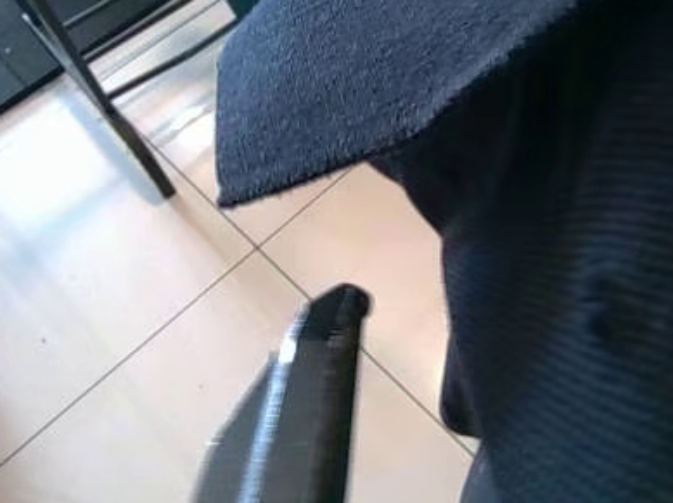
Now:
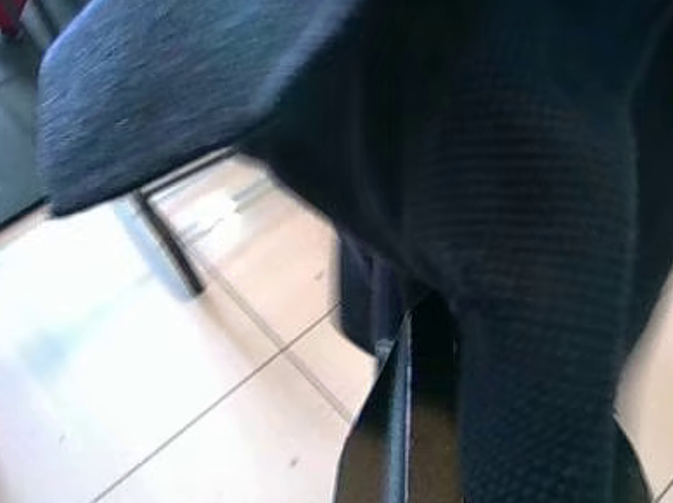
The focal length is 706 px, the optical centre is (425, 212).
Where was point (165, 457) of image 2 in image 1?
[147, 353]
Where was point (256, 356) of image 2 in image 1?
[232, 255]
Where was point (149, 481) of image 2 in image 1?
[133, 376]
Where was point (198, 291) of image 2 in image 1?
[168, 193]
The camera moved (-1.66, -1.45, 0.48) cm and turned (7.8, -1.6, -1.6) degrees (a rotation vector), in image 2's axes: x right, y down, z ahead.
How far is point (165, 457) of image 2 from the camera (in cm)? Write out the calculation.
Match in image 1: (147, 353)
Lens distortion: small
With the camera's turn undone = (147, 353) rotated by (-7.8, 1.6, 1.6) degrees = (155, 446)
Shift in y = 446 - 457 = -11 px
Pixels from centre = 446 - 212 = 234 px
Depth = (focal length * move down - pixels from centre * move ahead) / shift = (706 * (-1.45) - 234 * 0.48) / (-11) = (-1023.7 - 112.32) / (-11) = -1136.02 / (-11) = 103.3 cm
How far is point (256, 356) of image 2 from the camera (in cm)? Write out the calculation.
Match in image 1: (232, 255)
Lens distortion: small
With the camera's turn undone = (232, 255) rotated by (-7.8, 1.6, 1.6) degrees = (247, 347)
Shift in x = 247 - 256 = -9 px, too small to triangulate
Depth by eye: about 113.5 cm
